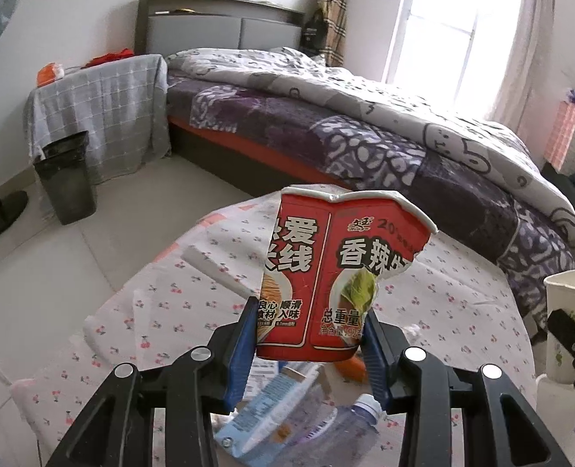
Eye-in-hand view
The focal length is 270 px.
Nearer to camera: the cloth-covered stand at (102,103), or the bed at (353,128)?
The bed, it seems.
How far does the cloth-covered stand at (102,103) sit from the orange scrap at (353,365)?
Somewhere around 48 inches.
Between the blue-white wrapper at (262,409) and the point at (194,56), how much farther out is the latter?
The point at (194,56) is farther by 38 inches.
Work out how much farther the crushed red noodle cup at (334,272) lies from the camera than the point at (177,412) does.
The crushed red noodle cup at (334,272) is 2 inches farther back.
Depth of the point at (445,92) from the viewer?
About 76 inches.
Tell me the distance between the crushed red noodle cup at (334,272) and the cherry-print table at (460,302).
14 inches
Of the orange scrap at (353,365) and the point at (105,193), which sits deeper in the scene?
Farther: the point at (105,193)
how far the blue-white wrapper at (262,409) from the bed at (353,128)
Somewhere around 26 inches.
